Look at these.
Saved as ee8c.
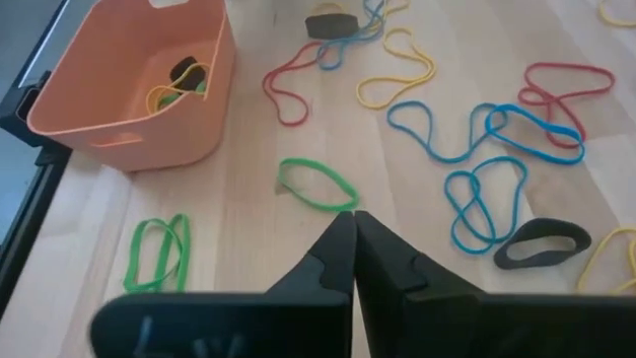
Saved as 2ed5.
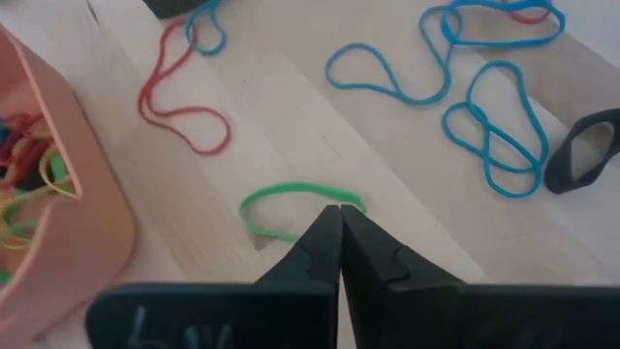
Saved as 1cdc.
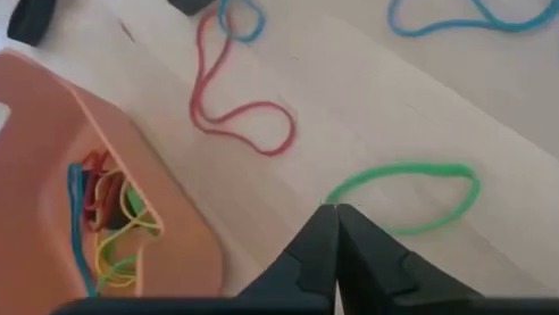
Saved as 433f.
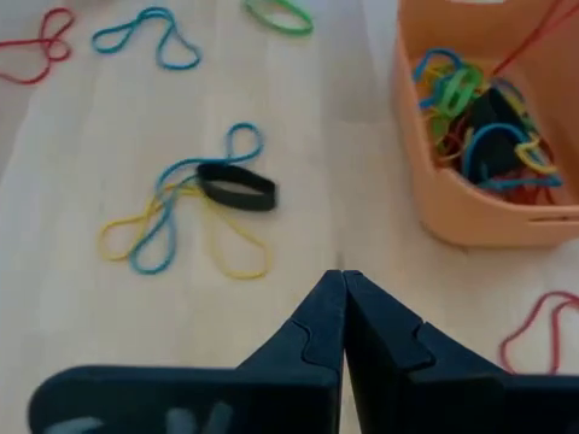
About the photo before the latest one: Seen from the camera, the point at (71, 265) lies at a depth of 29 centimetres.
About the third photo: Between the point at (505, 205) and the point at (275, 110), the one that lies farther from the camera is the point at (275, 110).
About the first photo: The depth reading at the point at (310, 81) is 34 centimetres.
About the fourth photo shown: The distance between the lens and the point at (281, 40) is 35 centimetres.
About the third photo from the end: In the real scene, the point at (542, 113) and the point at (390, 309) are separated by 18 centimetres, point to point.
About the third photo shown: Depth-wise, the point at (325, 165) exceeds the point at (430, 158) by 3 centimetres.
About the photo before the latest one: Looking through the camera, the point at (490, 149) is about 17 centimetres away.
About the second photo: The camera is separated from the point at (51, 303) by 16 centimetres.
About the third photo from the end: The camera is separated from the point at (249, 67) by 23 centimetres.
